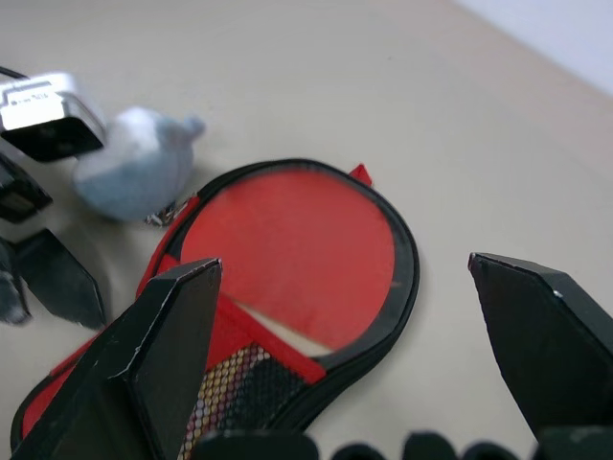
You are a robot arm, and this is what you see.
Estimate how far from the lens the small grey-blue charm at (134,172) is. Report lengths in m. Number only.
0.244

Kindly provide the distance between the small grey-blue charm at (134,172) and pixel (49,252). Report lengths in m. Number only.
0.069

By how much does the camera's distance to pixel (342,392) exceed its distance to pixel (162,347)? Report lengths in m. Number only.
0.156

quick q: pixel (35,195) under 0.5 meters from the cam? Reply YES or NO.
YES

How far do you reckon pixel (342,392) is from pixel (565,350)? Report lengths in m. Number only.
0.175

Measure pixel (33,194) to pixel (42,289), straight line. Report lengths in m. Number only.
0.055

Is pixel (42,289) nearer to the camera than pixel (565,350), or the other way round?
pixel (565,350)

